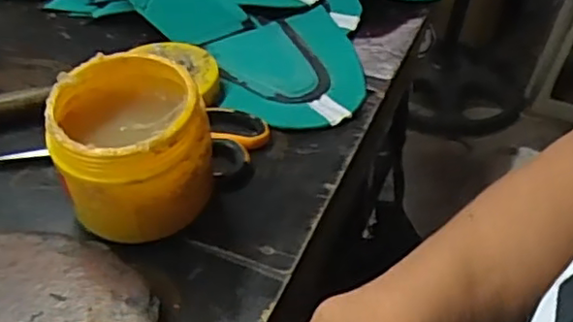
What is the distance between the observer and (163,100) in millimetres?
411

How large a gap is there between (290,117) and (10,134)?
0.706ft

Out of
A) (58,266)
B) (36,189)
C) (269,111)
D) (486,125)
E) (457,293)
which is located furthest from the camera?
(486,125)

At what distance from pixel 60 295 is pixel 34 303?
0.045ft

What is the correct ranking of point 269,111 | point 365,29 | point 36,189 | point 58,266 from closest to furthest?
point 58,266 < point 36,189 < point 269,111 < point 365,29

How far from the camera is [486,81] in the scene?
5.870 feet

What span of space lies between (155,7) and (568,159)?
395mm

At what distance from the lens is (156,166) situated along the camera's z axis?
0.35 meters

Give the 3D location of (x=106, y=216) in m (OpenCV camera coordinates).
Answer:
(-0.106, 0.033, 0.371)

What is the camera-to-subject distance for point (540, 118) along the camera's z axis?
172.0 centimetres

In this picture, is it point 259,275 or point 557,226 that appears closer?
point 557,226

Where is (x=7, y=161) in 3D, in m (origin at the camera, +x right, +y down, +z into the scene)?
(-0.199, 0.000, 0.447)

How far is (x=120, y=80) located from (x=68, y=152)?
3.00 inches

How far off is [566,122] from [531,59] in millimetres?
266

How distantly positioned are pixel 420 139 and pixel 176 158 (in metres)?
1.33

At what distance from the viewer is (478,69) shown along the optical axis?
1.81 meters

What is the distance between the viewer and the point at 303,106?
518 mm

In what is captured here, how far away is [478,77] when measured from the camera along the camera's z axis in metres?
1.79

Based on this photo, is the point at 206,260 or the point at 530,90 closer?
the point at 206,260

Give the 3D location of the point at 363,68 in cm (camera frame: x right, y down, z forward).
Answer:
(6.9, -8.3, 56.5)

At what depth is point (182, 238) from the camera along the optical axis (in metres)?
0.41

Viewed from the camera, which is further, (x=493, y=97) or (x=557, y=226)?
(x=493, y=97)

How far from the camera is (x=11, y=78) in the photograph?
1.758 ft
